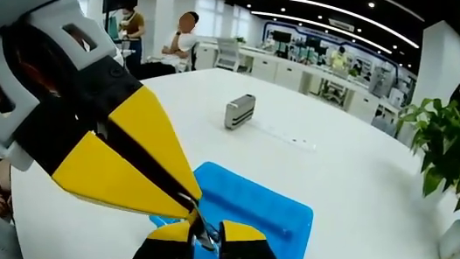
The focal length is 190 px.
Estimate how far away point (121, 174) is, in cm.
5.4
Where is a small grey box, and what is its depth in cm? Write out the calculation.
Location: (240, 108)
Edges: (240, 97), (240, 125)
Span in the image = 125 - 97 = 28 px
Physical span: about 7.3 cm
Distance = focal length * physical span / span in the image = 190 * 7.3 / 28 = 49.5 cm
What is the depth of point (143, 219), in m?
0.222
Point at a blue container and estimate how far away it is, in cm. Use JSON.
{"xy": [234, 199], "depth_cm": 25.7}
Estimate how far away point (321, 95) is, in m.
3.813
